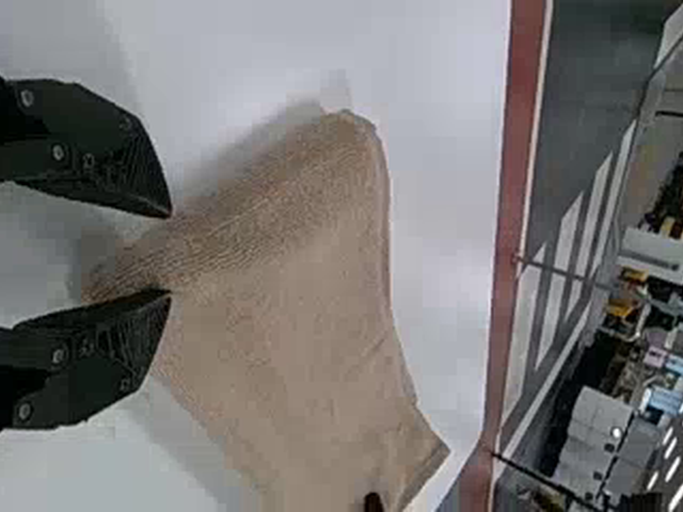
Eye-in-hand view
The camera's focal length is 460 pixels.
the surface at (297, 56) z distance from camera - 0.25 metres
the surface at (528, 286) z distance from camera - 3.97 metres
the surface at (348, 297) z distance from camera - 0.32 metres
the surface at (575, 152) z distance from camera - 3.86 metres
the surface at (634, 158) z distance from camera - 6.02 metres
the surface at (600, 131) z distance from camera - 4.31 metres
the surface at (551, 306) depth (from camera) - 4.95 metres
est. distance the surface at (528, 286) to the surface at (551, 306) - 1.19 metres
